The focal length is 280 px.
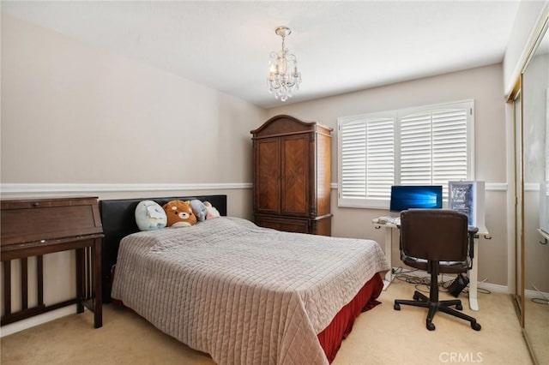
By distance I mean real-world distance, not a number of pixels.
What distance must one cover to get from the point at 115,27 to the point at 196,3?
834mm

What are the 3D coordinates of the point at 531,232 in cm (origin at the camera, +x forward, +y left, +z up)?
(201, -184, -36)

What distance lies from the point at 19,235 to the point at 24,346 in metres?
0.85

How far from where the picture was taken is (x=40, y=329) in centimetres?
228

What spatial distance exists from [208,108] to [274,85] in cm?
175

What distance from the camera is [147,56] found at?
2902 mm

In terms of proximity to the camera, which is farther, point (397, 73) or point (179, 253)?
point (397, 73)

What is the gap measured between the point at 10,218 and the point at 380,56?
11.2ft

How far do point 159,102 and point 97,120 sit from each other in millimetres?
724

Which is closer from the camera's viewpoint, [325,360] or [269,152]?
[325,360]

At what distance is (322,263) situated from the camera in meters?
2.00

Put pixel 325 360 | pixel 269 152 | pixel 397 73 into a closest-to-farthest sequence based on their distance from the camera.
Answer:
pixel 325 360
pixel 397 73
pixel 269 152

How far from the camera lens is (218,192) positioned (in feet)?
13.0

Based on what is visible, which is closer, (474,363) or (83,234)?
(474,363)

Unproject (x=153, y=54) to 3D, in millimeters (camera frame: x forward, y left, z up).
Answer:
(2857, 1235, 1305)

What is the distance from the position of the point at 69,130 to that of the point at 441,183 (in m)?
3.93

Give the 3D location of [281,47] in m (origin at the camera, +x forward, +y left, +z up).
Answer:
(2.70, -0.07, 1.30)

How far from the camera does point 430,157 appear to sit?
3.38m

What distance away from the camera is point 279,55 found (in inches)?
95.7

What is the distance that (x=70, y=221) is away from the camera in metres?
2.17

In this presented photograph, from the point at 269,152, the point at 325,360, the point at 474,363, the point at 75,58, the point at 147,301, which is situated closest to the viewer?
the point at 325,360

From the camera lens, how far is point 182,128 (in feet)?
11.5

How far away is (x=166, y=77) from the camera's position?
3.31 meters
